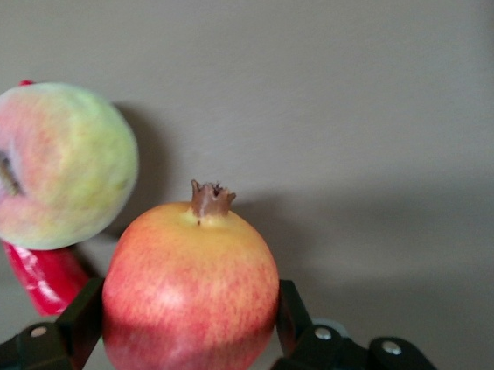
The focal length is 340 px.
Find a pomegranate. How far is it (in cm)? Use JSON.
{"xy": [191, 284], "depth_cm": 11.3}
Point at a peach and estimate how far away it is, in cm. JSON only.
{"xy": [53, 169], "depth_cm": 13.9}
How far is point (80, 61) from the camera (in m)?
0.216
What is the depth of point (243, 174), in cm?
19.4
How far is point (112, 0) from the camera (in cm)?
21.3
